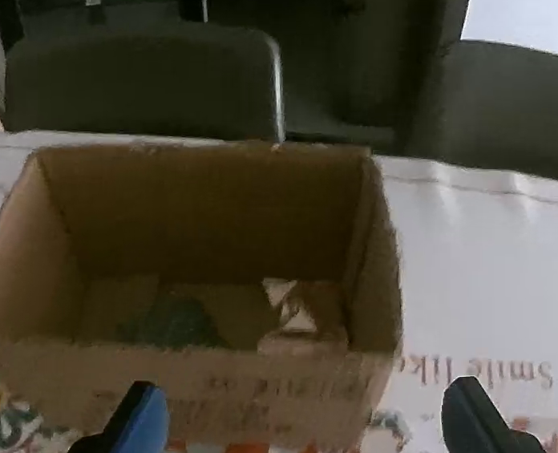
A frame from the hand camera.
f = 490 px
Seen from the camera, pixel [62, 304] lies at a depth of 0.361 metres.
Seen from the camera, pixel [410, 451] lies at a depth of 0.325 metres.
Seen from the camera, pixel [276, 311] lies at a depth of 0.385 metres.
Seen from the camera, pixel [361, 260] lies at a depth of 0.336 metres.
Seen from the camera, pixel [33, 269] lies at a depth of 0.312 metres.
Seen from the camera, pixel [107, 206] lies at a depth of 0.352 metres.
